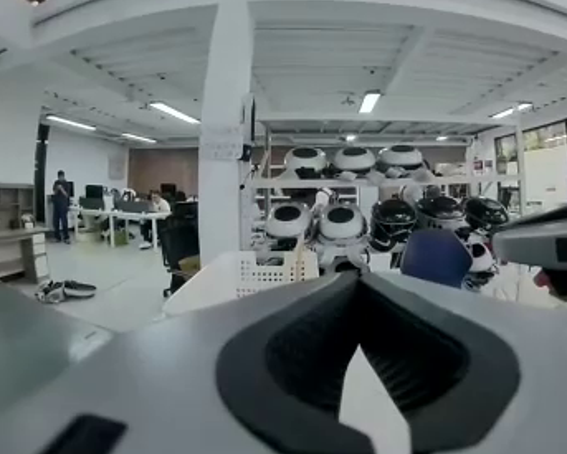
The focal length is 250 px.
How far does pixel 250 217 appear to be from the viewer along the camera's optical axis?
161.2 cm

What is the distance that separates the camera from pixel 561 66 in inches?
55.40

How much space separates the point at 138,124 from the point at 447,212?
19.828 feet

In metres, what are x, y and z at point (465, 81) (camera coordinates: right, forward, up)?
(2.593, 2.528, 2.040)

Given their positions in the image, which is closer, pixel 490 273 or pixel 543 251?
pixel 543 251

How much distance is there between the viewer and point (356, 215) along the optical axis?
159.6 cm

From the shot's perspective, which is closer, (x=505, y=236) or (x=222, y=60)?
(x=505, y=236)

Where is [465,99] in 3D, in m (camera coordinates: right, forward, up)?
(3.195, 3.224, 2.172)

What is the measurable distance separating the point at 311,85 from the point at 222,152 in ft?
8.26

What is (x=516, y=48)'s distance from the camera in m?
1.46

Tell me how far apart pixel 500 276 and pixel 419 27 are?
2.32 metres

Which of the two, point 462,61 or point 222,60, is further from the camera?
point 462,61

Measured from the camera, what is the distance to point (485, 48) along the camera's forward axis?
63.81 inches

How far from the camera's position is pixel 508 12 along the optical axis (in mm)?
878

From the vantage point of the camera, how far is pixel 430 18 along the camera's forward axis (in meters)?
1.14

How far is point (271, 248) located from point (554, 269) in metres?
1.46

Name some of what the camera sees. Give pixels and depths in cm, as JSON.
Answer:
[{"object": "basket", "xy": [263, 269], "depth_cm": 73.2}]

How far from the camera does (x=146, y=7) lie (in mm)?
1332
